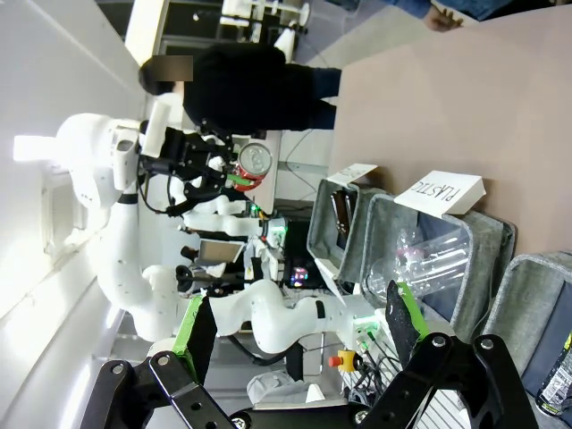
Q1. I'm trying to figure out how much farther back point (322, 35) is than point (21, 103). Any idea (metres)?
A1. 1.70m more distance.

Q2. I'm trying to figure out how much farther back point (326, 14) is than point (59, 96). Any idea (metres)?
A2. 1.08m more distance.

Q3. I'm trying to figure out how much farther back point (355, 53) is than point (37, 224). Any idea (metres)?
A3. 0.54m more distance.

Q4. what is distance of point (324, 44) to the camera
[metres]
A4. Its depth is about 3.18m.

Q5. Please compute the straight-line distance between point (322, 35) and point (21, 103). [metres]
A5. It's about 3.09m.

